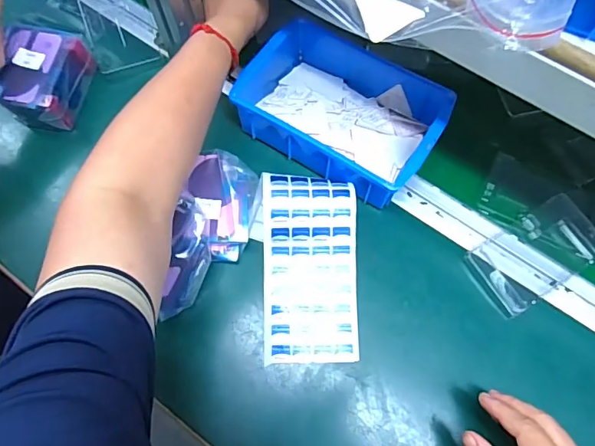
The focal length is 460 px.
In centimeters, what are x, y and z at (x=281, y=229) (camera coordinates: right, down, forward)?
(-1.5, 0.6, 45.0)

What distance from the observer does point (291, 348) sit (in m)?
0.44

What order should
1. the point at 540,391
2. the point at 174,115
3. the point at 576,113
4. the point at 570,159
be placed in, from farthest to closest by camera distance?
the point at 570,159
the point at 540,391
the point at 174,115
the point at 576,113

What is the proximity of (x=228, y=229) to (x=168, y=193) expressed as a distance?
94 millimetres

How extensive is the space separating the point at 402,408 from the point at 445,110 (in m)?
0.29

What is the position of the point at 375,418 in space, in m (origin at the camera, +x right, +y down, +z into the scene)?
(0.071, 0.178, 0.419)

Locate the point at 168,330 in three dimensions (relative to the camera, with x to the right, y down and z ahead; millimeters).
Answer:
(-133, 111, 475)

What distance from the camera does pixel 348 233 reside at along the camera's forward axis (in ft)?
1.49

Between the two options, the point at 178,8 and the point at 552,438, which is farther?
the point at 178,8

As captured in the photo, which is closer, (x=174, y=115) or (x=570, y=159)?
(x=174, y=115)

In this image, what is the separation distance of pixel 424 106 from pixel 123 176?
0.32 meters

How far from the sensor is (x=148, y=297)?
0.30 m

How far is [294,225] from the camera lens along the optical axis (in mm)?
450

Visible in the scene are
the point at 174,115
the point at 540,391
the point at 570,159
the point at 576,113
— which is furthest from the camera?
the point at 570,159

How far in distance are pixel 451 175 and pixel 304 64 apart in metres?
0.21

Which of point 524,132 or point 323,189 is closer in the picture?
point 323,189

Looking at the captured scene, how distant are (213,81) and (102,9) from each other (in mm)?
261

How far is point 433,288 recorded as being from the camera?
46.0 centimetres

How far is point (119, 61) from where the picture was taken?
1.820ft

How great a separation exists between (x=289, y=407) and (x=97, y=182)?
25.5 cm

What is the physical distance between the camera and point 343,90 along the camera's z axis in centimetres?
52.7

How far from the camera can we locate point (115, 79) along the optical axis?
0.55 metres

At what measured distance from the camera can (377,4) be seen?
0.983ft
